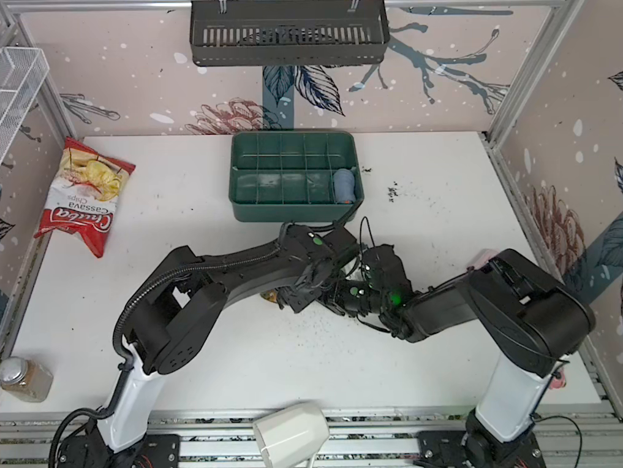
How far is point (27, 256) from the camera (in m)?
1.057
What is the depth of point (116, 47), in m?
1.059
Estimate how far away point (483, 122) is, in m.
1.226
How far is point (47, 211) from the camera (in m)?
0.964
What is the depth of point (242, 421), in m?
0.805
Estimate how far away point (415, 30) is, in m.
1.036
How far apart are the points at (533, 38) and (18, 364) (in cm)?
125.6
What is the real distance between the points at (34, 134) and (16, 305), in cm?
41.2
